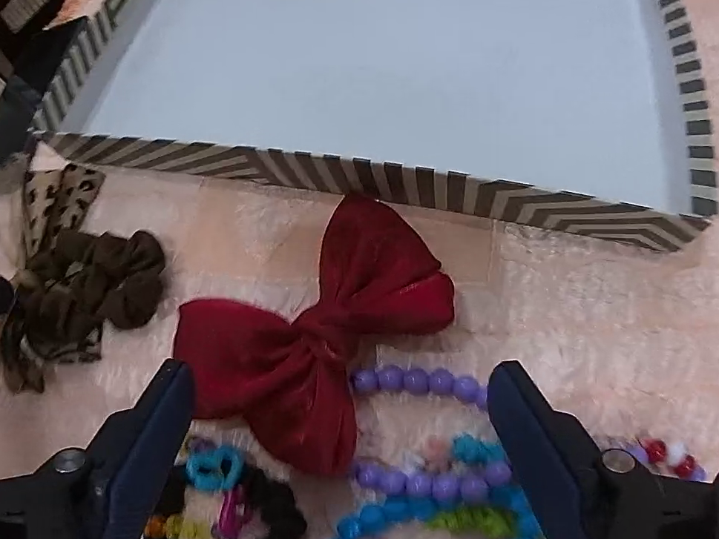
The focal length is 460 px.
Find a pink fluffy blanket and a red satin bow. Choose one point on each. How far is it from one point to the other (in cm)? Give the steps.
Pink fluffy blanket: pixel (700, 314), depth: about 13.9 cm
Red satin bow: pixel (314, 352), depth: about 15.2 cm
Gap in the image plane: about 15.4 cm
Depth gap = 15.2 - 13.9 = 1.3 cm
Straight-line distance = sqrt(gap in the image plane^2 + depth gap^2) = sqrt(15.4^2 + 1.3^2) = 15.5 cm
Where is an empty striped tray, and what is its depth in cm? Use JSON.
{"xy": [298, 165], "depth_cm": 17.3}
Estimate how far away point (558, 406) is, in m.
0.14
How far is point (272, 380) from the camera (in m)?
0.15
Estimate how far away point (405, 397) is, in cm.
15.6
